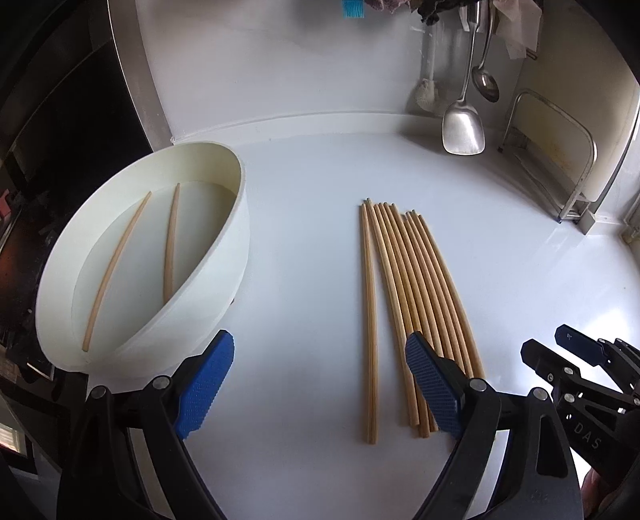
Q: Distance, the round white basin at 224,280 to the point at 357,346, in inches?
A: Roughly 4.5 in in a straight line.
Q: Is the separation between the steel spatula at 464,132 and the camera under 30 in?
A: Yes
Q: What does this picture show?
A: A gripper with blue pads reaches over a white counter holding a row of wooden chopsticks and a white basin with two more sticks in it, with kitchen utensils hanging behind.
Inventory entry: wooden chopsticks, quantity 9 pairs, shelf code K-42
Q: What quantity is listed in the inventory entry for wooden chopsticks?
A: 9 pairs
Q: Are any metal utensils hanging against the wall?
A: Yes, at the back.
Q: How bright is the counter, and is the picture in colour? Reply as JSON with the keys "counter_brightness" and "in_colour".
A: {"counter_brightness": "bright", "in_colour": true}
